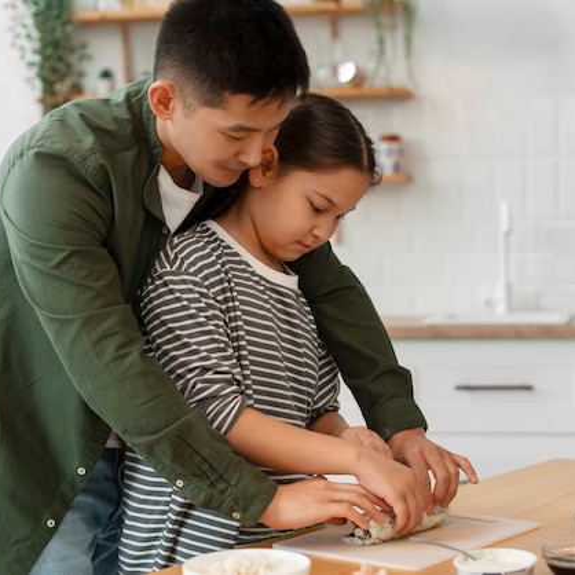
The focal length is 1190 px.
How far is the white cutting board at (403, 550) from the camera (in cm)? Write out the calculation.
Edge pixels: (298, 552), (538, 523)
True size ≈ 31.4 cm
Apparent size = sqrt((538 - 298)^2 + (552 - 523)^2) = 242 px
Depth = focal length * true size / apparent size = 1190 * 31.4 / 242 = 154.4 cm
